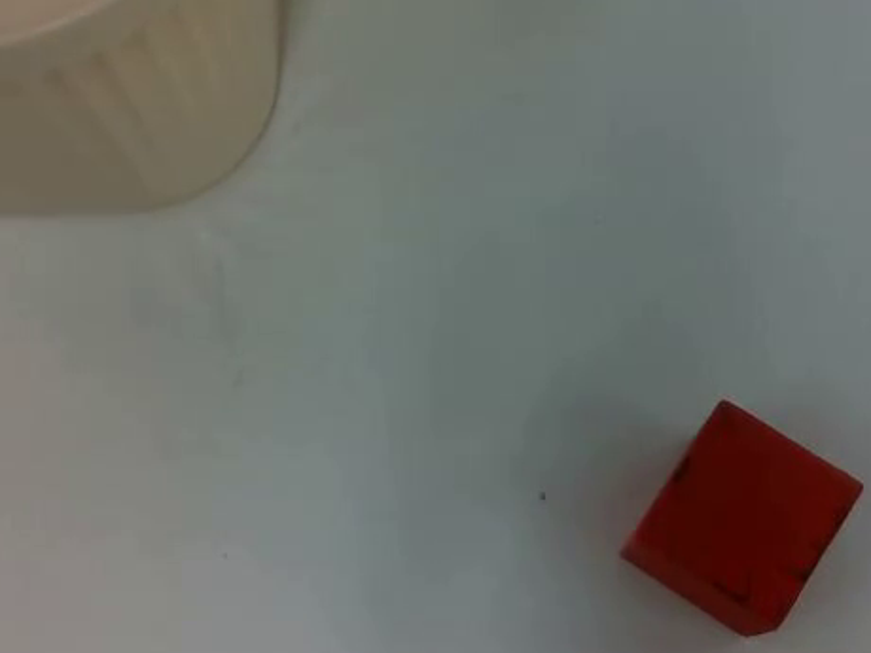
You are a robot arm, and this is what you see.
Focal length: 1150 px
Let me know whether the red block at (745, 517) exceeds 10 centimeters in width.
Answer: No.
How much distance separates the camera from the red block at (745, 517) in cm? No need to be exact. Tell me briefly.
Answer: In camera coordinates, the red block at (745, 517) has a depth of 34 centimeters.
